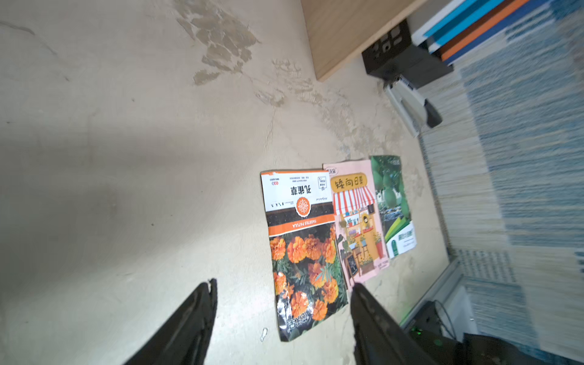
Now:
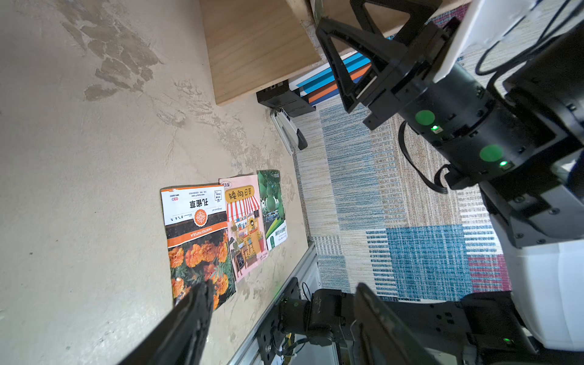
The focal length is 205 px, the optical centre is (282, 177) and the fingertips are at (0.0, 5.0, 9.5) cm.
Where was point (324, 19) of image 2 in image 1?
out of view
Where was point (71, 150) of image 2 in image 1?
[183, 132]
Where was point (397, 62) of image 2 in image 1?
out of view
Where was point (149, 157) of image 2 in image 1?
[249, 138]
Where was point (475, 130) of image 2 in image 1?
out of view
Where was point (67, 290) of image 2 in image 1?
[179, 265]
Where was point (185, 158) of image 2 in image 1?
[285, 140]
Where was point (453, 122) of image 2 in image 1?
out of view
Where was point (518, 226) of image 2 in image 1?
out of view
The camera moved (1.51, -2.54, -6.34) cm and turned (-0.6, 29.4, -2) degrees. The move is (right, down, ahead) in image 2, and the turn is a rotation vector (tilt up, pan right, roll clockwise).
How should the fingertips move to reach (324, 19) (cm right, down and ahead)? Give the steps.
In image 1: out of view, so can't triangulate
Depth by eye ~ 17.7 cm
Right of the camera ~ 3.7 cm
Down from the camera ~ -12.9 cm
Offset = (right, down, depth) - fingertips = (3.7, -12.9, 17.7) - (0.0, 5.0, 9.5) = (3.7, -17.9, 8.2) cm
Between the fingers? no
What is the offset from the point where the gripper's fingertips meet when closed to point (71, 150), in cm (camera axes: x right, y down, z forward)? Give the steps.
In image 1: (183, 132)
Lens distortion: small
Without the rotation = (183, 132) rotated by (0.6, -29.4, 2) degrees = (-10, 95)
Parallax in x = -10 - 71 = -81 px
Pixels from centre = -10 - 282 = -292 px
Depth = (focal length * move right - pixels from centre * move ahead) / parallax = (205 * 1.51 - (-292) * (-6.34)) / (-81) = (309.55 - 1851.28) / (-81) = -1541.73 / (-81) = 19.0 cm
Right of the camera ~ -19.6 cm
Down from the camera ~ -2.3 cm
Offset = (right, down, depth) - fingertips = (-19.6, -2.3, 19.0) - (0.0, 5.0, 9.5) = (-19.6, -7.3, 9.5) cm
Between the fingers? no
